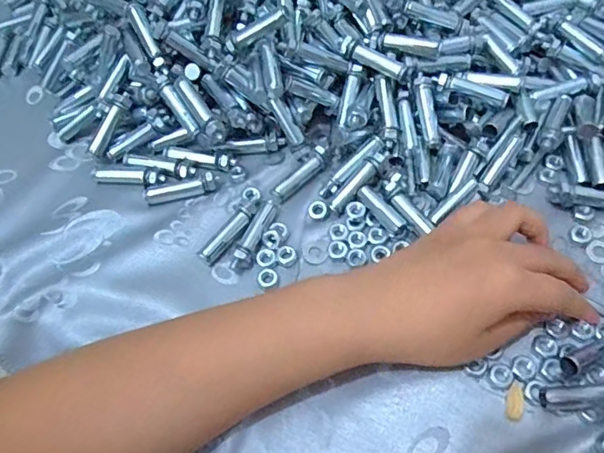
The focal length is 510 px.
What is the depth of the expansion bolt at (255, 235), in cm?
33.6
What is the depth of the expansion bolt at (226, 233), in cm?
34.1
